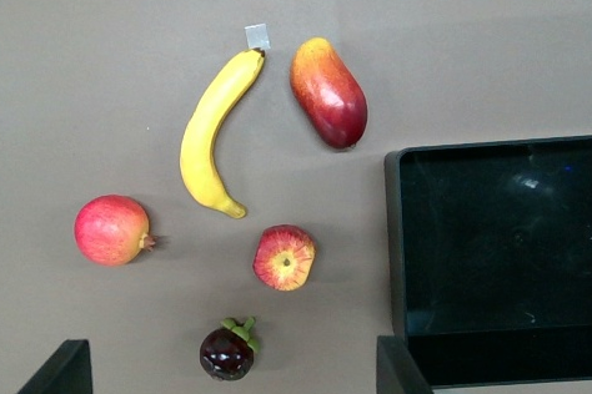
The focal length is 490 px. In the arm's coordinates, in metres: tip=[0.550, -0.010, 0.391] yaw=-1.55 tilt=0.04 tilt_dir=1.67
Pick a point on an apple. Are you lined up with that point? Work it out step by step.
Apple: pixel (285, 258)
Spot straight below the gripper: (273, 188)
Error right in the image ≈ 0.014 m
Error up in the image ≈ -0.064 m
Image right, in the arm's axes = (cos(yaw), sin(yaw)) = (cos(-1.55), sin(-1.55)) = (0.021, -1.000)
Image up, in the arm's axes = (-sin(yaw), cos(yaw)) = (1.000, 0.021)
Move = error right · image right + error up · image up = 0.014 · (0.021, -1.000) + (-0.064) · (1.000, 0.021) = (-0.064, -0.015) m
New position = tip + move = (0.550, -0.010) + (-0.064, -0.015) = (0.486, -0.025) m
Distance to move = √((-0.064)² + (-0.015)²) = 0.066 m
Lined up (within 0.02 m)? 0.066 ≥ 0.02, so no
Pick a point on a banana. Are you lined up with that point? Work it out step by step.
Banana: pixel (199, 139)
Spot straight below the gripper: (273, 188)
Error right in the image ≈ -0.077 m
Error up in the image ≈ 0.061 m
Image right, in the arm's axes = (cos(yaw), sin(yaw)) = (cos(-1.55), sin(-1.55)) = (0.021, -1.000)
Image up, in the arm's axes = (-sin(yaw), cos(yaw)) = (1.000, 0.021)
Move = error right · image right + error up · image up = -0.077 · (0.021, -1.000) + 0.061 · (1.000, 0.021) = (0.059, 0.078) m
New position = tip + move = (0.550, -0.010) + (0.059, 0.078) = (0.609, 0.068) m
Distance to move = √(0.059² + 0.078²) = 0.098 m
Lined up (within 0.02 m)? 0.098 ≥ 0.02, so no
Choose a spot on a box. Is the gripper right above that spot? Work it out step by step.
Box: pixel (395, 237)
Spot straight below the gripper: (273, 188)
Error right in the image ≈ 0.125 m
Error up in the image ≈ -0.043 m
Image right, in the arm's axes = (cos(yaw), sin(yaw)) = (cos(-1.55), sin(-1.55)) = (0.021, -1.000)
Image up, in the arm's axes = (-sin(yaw), cos(yaw)) = (1.000, 0.021)
Move = error right · image right + error up · image up = 0.125 · (0.021, -1.000) + (-0.043) · (1.000, 0.021) = (-0.040, -0.126) m
New position = tip + move = (0.550, -0.010) + (-0.040, -0.126) = (0.510, -0.136) m
Distance to move = √((-0.040)² + (-0.126)²) = 0.132 m
Lined up (within 0.02 m)? 0.132 ≥ 0.02, so no
